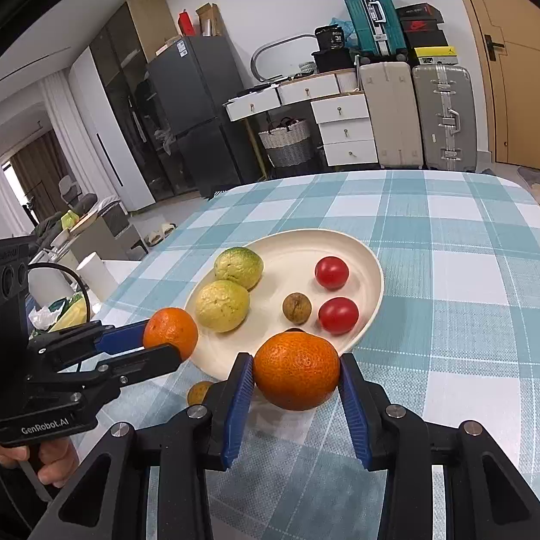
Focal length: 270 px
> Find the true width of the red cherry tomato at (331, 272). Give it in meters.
0.033 m
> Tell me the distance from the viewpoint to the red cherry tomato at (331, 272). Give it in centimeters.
25.0 cm
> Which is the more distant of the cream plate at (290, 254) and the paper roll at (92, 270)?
the paper roll
